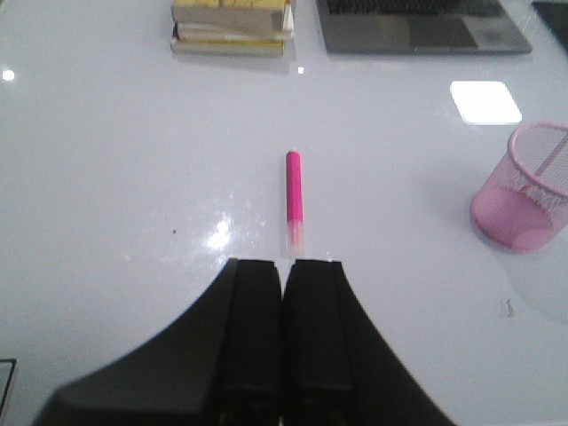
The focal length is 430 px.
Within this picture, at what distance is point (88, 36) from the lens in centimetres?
60.8

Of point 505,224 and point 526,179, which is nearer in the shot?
point 526,179

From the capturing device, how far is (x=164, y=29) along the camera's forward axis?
62.9 cm

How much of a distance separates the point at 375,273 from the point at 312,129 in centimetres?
19.5

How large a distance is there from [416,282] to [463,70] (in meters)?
0.342

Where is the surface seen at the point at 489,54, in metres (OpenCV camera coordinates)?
(0.292, -0.198, 0.625)

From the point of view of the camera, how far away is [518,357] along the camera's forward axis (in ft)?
1.197

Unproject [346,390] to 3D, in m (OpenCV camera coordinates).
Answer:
(0.010, 0.032, 0.070)

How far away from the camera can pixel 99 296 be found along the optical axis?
1.234 ft

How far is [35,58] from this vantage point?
22.59 inches

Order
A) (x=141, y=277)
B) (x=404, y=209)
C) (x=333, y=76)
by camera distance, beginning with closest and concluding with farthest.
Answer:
(x=141, y=277) < (x=404, y=209) < (x=333, y=76)

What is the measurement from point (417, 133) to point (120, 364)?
49.7 cm

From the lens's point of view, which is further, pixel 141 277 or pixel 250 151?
pixel 250 151

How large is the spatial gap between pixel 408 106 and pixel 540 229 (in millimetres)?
224

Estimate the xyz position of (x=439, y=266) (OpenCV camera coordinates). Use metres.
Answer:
(0.146, 0.069, 0.413)

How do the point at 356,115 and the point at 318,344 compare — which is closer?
the point at 318,344

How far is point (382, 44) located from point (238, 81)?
0.212 metres

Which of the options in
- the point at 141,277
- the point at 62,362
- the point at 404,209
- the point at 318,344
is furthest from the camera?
the point at 404,209

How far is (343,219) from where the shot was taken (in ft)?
1.443

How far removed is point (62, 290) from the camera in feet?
1.243

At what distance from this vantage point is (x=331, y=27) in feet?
2.084

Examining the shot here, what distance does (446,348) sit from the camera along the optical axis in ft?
1.202

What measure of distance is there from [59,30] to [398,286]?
56.5 centimetres
